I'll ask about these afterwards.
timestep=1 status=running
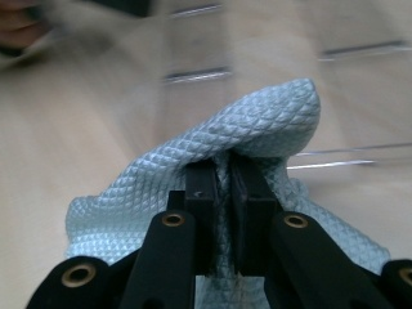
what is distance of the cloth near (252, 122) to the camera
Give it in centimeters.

9

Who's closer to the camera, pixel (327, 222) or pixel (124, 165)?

pixel (327, 222)

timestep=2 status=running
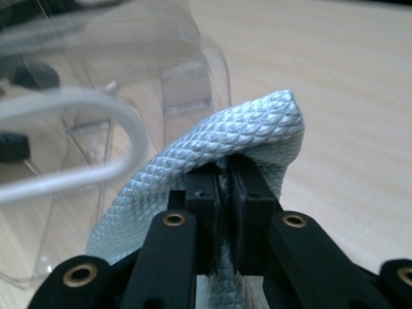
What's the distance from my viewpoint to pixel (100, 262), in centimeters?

6

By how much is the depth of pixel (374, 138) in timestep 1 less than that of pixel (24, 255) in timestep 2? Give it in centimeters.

5

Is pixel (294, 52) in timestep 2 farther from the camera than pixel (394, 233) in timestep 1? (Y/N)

Y

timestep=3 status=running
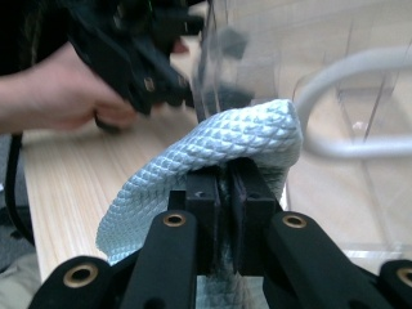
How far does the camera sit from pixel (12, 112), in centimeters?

22

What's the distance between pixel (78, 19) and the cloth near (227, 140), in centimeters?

14

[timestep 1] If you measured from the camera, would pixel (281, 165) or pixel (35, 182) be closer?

pixel (281, 165)

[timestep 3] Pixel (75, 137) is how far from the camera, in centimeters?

29

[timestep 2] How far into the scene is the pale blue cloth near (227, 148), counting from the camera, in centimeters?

9

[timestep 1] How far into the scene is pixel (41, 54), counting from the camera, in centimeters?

23

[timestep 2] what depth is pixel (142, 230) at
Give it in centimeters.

11

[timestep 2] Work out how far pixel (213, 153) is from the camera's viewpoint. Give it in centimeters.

9

